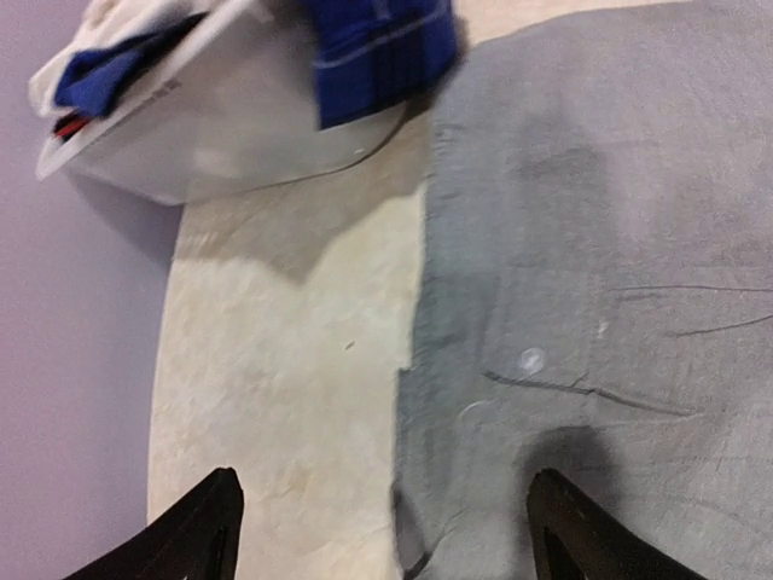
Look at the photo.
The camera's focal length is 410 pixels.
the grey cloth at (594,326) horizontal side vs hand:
right
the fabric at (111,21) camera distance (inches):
6.1
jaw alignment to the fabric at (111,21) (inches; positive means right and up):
(-5.7, 5.8)
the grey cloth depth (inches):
6.5
